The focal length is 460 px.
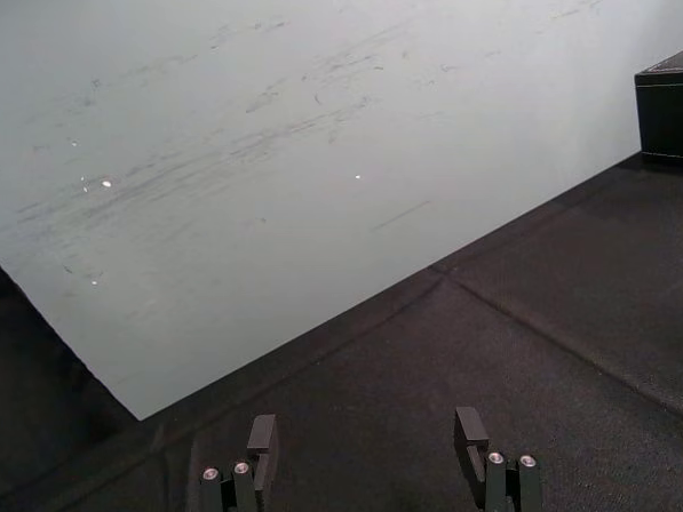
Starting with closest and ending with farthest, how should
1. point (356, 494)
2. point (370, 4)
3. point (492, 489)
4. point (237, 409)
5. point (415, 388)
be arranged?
point (492, 489) → point (356, 494) → point (415, 388) → point (237, 409) → point (370, 4)

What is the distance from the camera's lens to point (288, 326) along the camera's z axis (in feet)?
2.276

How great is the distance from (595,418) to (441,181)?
45.1 centimetres

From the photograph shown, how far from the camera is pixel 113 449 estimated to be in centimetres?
52.5

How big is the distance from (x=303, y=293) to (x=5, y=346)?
381 millimetres

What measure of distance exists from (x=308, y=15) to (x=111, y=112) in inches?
11.36

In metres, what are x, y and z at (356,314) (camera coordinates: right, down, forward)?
(0.019, 0.073, 0.565)

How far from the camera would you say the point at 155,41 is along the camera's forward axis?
585 millimetres

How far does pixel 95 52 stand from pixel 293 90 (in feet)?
0.833

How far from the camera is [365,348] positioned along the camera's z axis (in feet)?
1.616

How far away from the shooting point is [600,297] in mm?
396

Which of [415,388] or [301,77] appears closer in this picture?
[415,388]

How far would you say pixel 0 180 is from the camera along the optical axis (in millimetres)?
598

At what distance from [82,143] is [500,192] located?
23.79 inches

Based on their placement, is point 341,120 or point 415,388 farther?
point 341,120

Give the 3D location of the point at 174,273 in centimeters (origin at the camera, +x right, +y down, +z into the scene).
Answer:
(-23.7, 2.5, 64.9)

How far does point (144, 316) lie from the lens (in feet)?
2.154

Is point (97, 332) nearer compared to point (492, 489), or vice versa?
point (492, 489)

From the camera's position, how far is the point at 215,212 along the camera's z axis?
2.088 feet

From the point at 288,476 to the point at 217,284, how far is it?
352 mm

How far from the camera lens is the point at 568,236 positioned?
1.699 ft

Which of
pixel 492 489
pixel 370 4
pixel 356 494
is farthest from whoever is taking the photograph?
pixel 370 4

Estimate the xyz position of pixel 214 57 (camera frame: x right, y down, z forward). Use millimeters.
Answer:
(-166, -261, 595)
